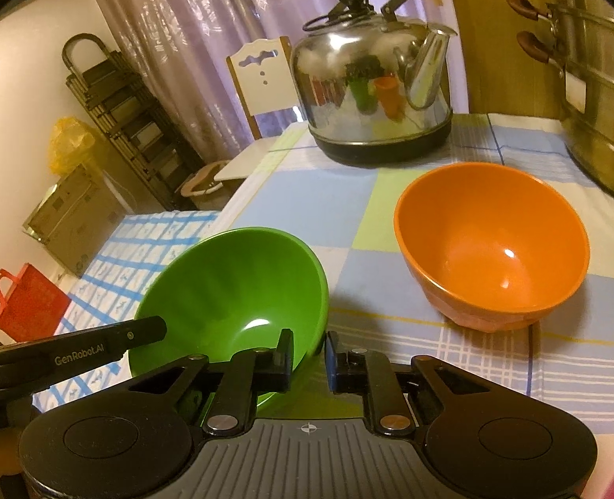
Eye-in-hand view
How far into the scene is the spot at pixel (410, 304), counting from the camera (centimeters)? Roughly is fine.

23 centimeters

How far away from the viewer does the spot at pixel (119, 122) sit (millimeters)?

1528 millimeters

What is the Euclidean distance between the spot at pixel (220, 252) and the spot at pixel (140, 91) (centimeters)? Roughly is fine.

215 centimeters

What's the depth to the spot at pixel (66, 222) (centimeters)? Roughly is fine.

103 centimeters

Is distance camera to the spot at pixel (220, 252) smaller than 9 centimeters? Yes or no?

no

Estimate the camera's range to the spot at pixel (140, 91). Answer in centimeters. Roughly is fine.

164 centimeters

